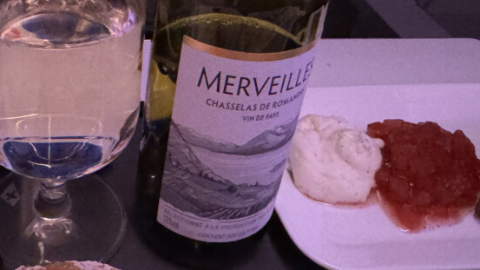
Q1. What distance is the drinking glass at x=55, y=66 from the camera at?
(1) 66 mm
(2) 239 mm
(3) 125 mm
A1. (2) 239 mm

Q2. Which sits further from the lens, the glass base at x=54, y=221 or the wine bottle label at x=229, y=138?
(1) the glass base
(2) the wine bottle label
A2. (1) the glass base

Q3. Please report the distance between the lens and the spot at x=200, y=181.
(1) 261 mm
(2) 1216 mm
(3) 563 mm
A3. (1) 261 mm

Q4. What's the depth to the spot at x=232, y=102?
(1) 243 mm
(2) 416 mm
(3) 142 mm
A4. (1) 243 mm

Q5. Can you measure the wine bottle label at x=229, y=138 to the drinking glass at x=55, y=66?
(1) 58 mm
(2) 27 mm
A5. (1) 58 mm

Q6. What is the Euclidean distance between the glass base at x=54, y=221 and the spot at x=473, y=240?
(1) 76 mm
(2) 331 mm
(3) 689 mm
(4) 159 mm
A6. (4) 159 mm

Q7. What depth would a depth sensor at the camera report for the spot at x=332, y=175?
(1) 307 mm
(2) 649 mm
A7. (1) 307 mm

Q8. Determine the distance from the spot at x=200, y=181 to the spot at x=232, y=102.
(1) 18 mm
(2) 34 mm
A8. (2) 34 mm

